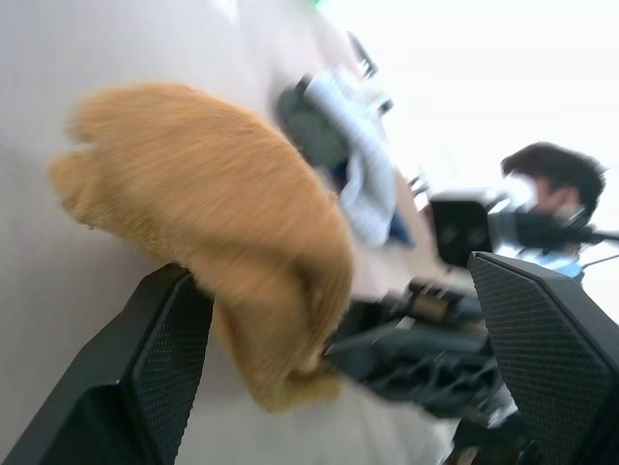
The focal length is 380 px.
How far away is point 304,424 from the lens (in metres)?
0.185

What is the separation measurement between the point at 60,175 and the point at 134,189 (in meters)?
0.025

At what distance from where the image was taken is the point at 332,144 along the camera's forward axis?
0.332 m

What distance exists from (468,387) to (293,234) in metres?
0.113

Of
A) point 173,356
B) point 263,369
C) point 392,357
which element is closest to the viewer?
point 173,356

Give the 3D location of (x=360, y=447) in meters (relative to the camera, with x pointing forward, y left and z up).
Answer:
(0.226, -0.029, -0.126)

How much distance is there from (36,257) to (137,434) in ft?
0.253

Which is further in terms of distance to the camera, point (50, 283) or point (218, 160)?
point (50, 283)

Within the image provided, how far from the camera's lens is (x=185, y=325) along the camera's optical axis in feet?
0.241

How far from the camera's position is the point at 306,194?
0.271 ft

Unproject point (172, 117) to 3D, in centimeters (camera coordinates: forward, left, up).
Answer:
(7.9, 2.9, 2.5)

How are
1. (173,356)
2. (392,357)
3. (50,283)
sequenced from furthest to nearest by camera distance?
(392,357) > (50,283) > (173,356)

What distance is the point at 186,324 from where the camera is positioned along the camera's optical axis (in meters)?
0.074

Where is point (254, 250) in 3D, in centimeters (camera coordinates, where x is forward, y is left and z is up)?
(7.7, 1.1, -0.3)

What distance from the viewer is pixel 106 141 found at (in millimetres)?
77

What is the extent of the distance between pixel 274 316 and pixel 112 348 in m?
0.031

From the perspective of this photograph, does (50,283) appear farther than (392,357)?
No

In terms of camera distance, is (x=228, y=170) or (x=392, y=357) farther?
(x=392, y=357)

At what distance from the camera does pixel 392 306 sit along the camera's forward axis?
0.187 m

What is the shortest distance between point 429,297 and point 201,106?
0.142 metres

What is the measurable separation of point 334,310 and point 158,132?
54 millimetres

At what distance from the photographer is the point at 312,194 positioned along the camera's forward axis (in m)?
0.084

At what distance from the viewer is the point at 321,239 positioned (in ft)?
0.260
